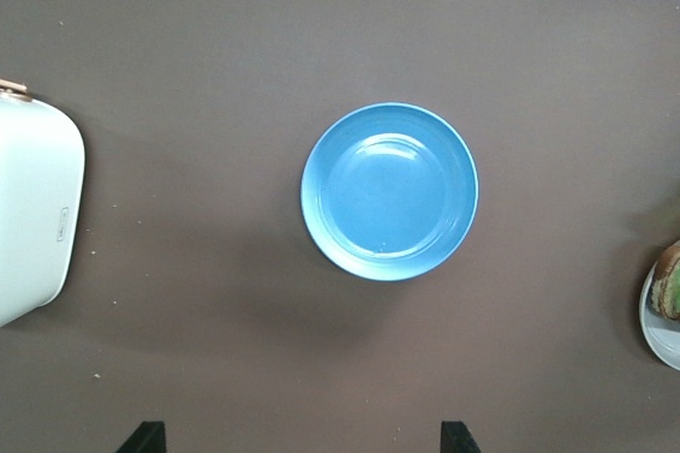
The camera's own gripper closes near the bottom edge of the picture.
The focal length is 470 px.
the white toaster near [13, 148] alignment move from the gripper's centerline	26.2 cm to the left and 13.2 cm up.
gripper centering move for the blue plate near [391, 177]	7.4 cm to the right and 11.8 cm up.
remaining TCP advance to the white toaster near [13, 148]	24.0 cm.
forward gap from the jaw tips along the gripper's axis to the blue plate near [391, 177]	37.9 cm.
